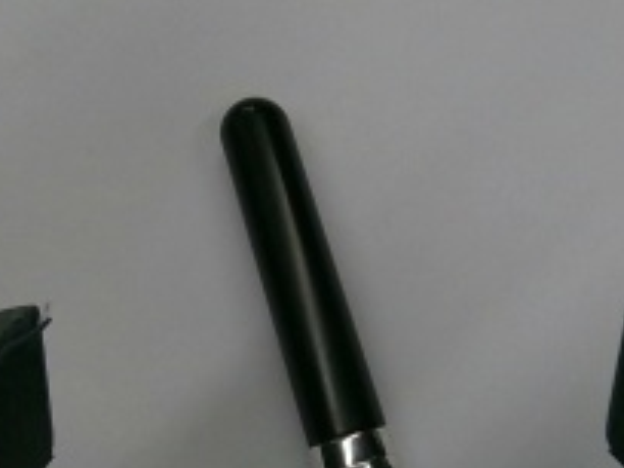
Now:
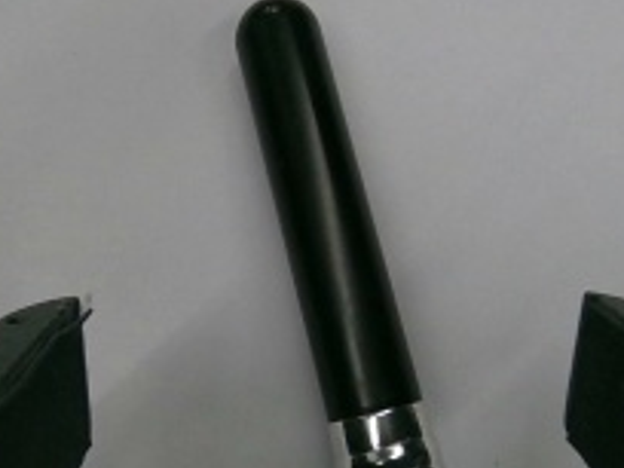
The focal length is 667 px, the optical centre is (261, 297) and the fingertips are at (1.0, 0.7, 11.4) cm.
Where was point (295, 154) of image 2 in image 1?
[271, 228]
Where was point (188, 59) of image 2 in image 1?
[180, 151]
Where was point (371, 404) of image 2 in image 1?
[343, 430]
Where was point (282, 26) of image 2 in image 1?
[258, 121]
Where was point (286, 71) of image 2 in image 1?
[261, 159]
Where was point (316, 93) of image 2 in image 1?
[288, 176]
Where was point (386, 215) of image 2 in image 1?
[355, 273]
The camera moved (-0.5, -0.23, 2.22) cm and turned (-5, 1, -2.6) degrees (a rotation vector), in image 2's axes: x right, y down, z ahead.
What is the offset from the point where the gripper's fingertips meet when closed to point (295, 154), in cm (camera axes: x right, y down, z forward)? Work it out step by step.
In image 1: (271, 228)
Lens distortion: small
Without the rotation = (271, 228) rotated by (5, -1, 2.6) degrees = (264, 169)
Parallax in x = 264 - 295 = -31 px
Pixels from centre = 264 - 261 = 3 px
Depth = (focal length × move right - pixels from centre × move ahead) / parallax = (667 × (-0.5) - 3 × 2.22) / (-31) = (-333.5 - 6.66) / (-31) = -340.16 / (-31) = 11.0 cm
Right of the camera = (x - centre x) × depth / focal length = (295 - 261) × 11.0 / 667 = 0.6 cm
Down from the camera = (y - centre y) × depth / focal length = (154 - 297) × 11.0 / 667 = -2.4 cm
From the fingertips = (right, down, depth) - fingertips = (0.6, -2.4, 11.0) - (1.0, 0.7, 11.4) = (-0.4, -3.1, -0.4) cm
If I closed now, would that point be between the fingertips? no
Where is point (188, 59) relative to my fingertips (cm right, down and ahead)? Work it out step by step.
In image 1: (180, 151)
Lens distortion: small
Without the rotation = (180, 151) rotated by (5, -1, 2.6) degrees = (174, 84)
Parallax in y = 84 - 59 = 25 px
Pixels from centre = 84 - 297 = -213 px
Depth = (focal length × move down - pixels from centre × move ahead) / parallax = (667 × (-0.23) - (-213) × 2.22) / 25 = (-153.41 - (-472.86)) / 25 = 319.45 / 25 = 12.8 cm
Right of the camera = (x - centre x) × depth / focal length = (188 - 261) × 12.8 / 667 = -1.4 cm
Down from the camera = (y - centre y) × depth / focal length = (59 - 297) × 12.8 / 667 = -4.6 cm
From the fingertips = (right, down, depth) - fingertips = (-1.4, -4.6, 12.8) - (1.0, 0.7, 11.4) = (-2.4, -5.3, 1.4) cm
If I closed now, would that point be between the fingertips? no
